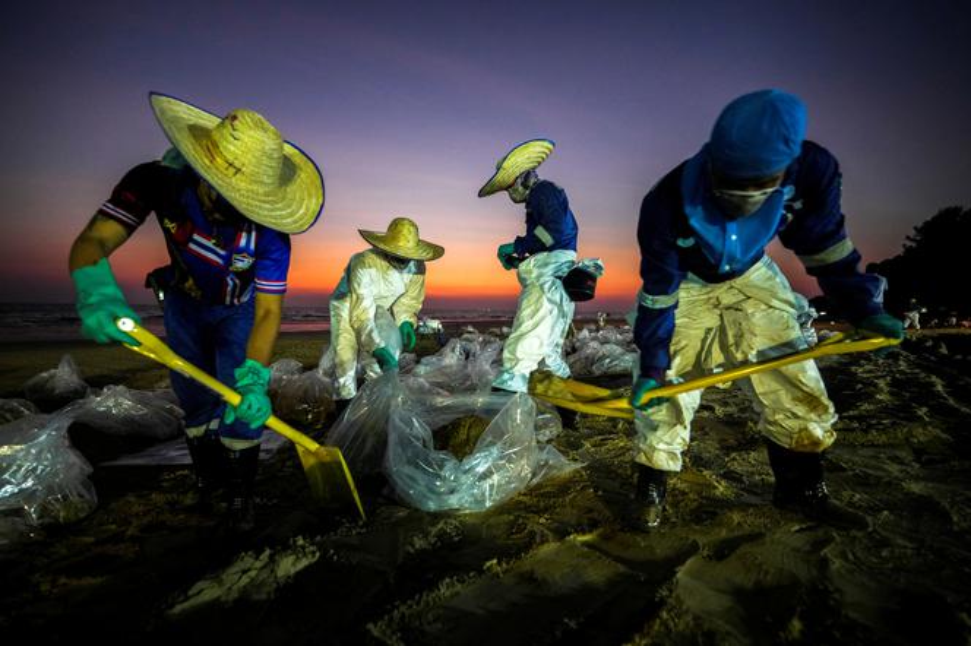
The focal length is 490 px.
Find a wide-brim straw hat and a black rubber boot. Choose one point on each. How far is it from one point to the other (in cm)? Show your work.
Wide-brim straw hat: at (246, 162), depth ~ 133.9 cm
Black rubber boot: at (807, 488), depth ~ 142.1 cm
Gap in the image plane ~ 183.3 cm
Depth gap = 142.1 - 133.9 = 8.2 cm
Total distance = sqrt(gap in the image plane**2 + depth gap**2) = sqrt(183.3**2 + 8.2**2) = 183.5 cm
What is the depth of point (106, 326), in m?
1.238
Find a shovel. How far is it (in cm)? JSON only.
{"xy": [623, 407], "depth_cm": 147.2}
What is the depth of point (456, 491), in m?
1.458
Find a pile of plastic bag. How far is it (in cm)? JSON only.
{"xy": [433, 469], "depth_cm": 150.5}
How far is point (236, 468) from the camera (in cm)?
147.2
